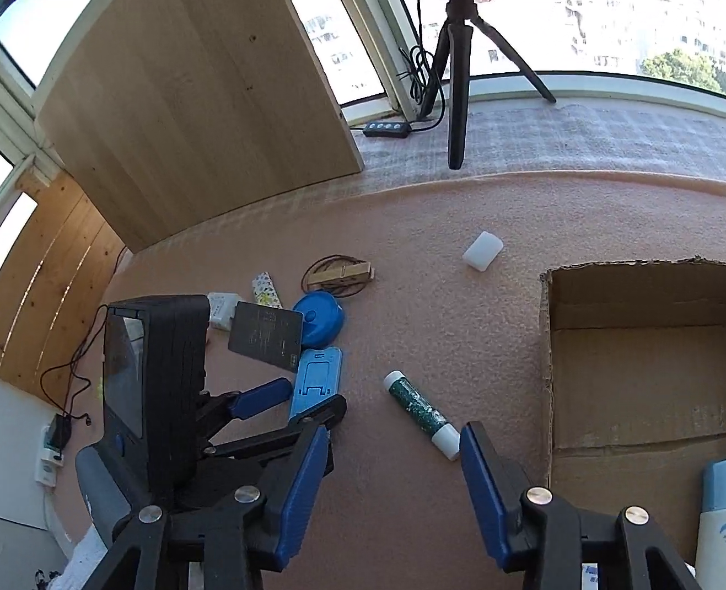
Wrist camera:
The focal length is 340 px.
<question>i need the depth for point (x=200, y=290)
(Unit: millimeters)</question>
<answer>406 mm.</answer>
<question>Work out how far point (x=640, y=123) is from the camera's viewpoint. (Unit: millimeters)</question>
<answer>274 mm.</answer>
<question>Is point (x=628, y=275) nearer than 300 mm to the camera or not? Reply YES or NO.</question>
<answer>YES.</answer>
<question>Can you tell me whether point (x=401, y=208) or point (x=485, y=236) is closer to the camera?</question>
<answer>Point (x=485, y=236).</answer>
<question>How far does the camera sit from point (x=296, y=285) (millimeters)?</question>
<answer>326 mm.</answer>
